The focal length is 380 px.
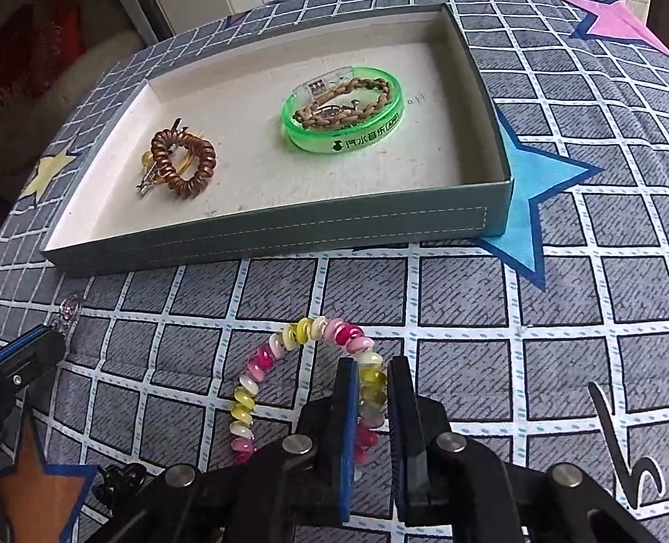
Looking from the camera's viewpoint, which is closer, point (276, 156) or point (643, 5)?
point (276, 156)

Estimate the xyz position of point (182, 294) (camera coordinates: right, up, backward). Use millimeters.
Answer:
(-83, -12, -197)

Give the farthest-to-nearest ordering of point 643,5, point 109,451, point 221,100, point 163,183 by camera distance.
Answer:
point 643,5 > point 221,100 > point 163,183 > point 109,451

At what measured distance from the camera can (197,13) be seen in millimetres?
971

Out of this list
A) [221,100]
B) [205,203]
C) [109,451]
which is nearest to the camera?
[109,451]

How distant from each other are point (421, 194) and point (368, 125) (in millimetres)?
76

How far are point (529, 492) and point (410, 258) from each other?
12.3 centimetres

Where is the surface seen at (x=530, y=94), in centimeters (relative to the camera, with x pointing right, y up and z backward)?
(12.8, 11.9, -20.9)

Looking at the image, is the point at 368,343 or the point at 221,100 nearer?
the point at 368,343

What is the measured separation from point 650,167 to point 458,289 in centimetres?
14.3

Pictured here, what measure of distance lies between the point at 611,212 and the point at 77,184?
35.5 cm

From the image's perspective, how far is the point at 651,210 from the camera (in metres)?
0.145

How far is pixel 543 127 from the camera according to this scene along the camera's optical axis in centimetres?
19.1

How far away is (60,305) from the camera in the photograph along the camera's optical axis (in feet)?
0.743

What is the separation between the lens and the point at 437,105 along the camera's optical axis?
0.711 ft

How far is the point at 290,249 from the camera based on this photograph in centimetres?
18.5

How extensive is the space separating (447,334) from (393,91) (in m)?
0.145

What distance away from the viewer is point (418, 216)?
15.5cm

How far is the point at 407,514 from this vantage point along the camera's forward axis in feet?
0.194

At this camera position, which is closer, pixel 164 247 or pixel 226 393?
pixel 226 393

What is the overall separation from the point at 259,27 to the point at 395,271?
1.256 feet

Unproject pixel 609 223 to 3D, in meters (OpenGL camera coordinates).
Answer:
(0.134, 0.024, -0.150)

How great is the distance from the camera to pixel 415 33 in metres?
0.264
